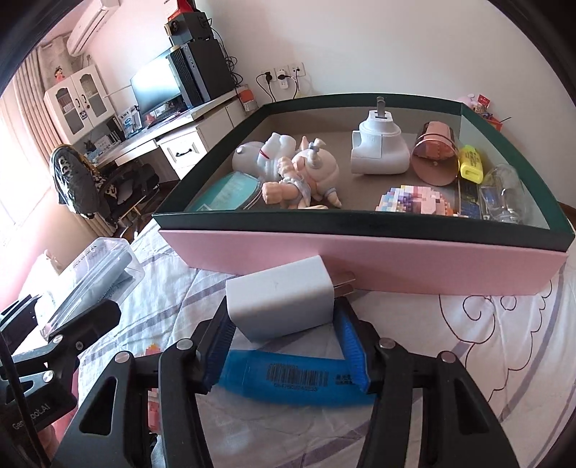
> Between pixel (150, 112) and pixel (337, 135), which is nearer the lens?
pixel (337, 135)
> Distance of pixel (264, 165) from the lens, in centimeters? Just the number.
17.2
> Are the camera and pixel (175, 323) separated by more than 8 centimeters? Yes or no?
yes
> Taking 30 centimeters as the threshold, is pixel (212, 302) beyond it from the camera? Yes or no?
no
